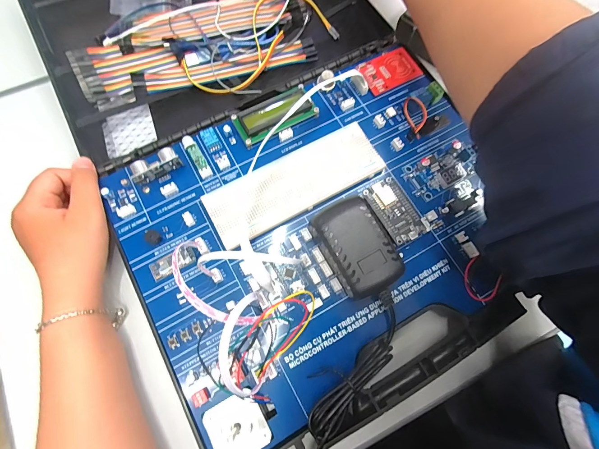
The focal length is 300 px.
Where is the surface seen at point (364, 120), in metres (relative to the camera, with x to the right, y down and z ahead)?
(0.066, -0.106, 0.305)

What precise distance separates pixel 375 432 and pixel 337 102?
0.318 metres

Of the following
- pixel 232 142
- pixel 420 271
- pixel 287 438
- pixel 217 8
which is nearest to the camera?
pixel 287 438

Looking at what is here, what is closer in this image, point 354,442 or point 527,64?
point 527,64

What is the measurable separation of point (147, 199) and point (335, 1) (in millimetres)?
326

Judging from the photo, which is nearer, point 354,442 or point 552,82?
point 552,82

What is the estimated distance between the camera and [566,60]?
15.9 cm

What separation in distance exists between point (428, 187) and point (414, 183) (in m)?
0.013

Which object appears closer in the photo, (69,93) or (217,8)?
(69,93)

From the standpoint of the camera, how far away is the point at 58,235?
236 mm

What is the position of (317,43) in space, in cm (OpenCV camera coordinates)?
(2.2, -21.4, 35.5)

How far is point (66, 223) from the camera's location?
0.790 ft

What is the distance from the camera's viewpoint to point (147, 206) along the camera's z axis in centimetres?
27.5

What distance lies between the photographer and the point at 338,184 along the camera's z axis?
0.275m

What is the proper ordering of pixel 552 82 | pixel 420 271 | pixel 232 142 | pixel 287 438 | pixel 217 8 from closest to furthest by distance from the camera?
pixel 552 82, pixel 287 438, pixel 420 271, pixel 232 142, pixel 217 8

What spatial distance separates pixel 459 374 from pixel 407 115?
0.252m

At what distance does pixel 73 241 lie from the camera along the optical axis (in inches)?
9.52

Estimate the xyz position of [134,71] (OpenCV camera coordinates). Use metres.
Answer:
(-0.180, -0.167, 0.329)

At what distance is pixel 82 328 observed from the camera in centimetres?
23.4

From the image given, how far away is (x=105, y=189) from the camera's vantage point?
0.270m

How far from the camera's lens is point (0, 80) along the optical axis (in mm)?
377

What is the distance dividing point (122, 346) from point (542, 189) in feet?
1.083

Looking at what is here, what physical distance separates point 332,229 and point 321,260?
37 mm
